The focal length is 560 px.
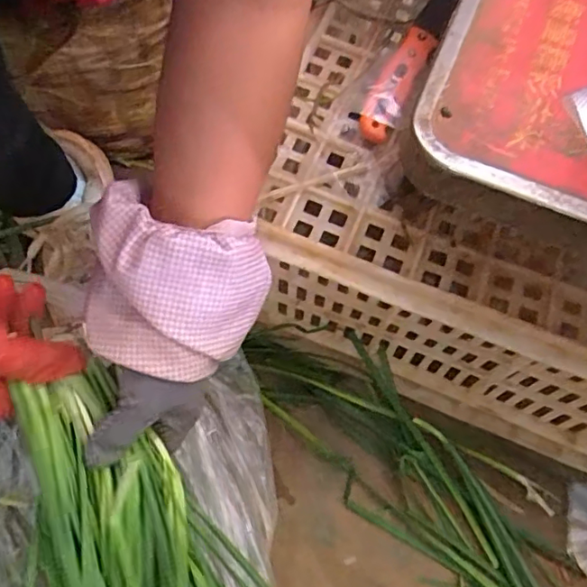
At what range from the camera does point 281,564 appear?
46.7cm

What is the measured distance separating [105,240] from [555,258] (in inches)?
11.51

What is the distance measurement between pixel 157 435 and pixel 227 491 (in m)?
0.092

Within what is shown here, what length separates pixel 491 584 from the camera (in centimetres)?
46.1

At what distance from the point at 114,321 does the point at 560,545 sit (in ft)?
1.308

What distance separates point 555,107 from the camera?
1.045ft

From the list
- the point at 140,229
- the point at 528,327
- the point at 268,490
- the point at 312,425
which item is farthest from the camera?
the point at 312,425

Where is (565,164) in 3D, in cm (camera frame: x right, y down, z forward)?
(14.7, -7.0, 30.1)

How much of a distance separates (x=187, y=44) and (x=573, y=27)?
23.4 centimetres

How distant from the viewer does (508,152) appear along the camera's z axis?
1.002ft

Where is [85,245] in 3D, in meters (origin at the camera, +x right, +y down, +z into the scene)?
(-0.174, -0.040, 0.467)

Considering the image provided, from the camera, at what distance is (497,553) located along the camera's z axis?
18.32 inches

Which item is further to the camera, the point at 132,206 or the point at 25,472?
the point at 25,472

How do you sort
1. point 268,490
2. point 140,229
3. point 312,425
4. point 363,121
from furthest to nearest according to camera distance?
point 312,425 → point 268,490 → point 363,121 → point 140,229

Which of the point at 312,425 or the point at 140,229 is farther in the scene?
the point at 312,425

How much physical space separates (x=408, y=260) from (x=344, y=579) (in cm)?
26.7

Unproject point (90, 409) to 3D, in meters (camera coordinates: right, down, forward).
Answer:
(-0.135, 0.077, 0.379)

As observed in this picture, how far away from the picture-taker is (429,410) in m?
0.510

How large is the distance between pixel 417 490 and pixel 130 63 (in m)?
0.453

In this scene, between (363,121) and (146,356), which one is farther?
(363,121)

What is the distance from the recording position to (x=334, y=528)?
47.8 cm

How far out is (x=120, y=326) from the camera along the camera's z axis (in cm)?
34.0

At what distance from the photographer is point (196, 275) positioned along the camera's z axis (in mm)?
324
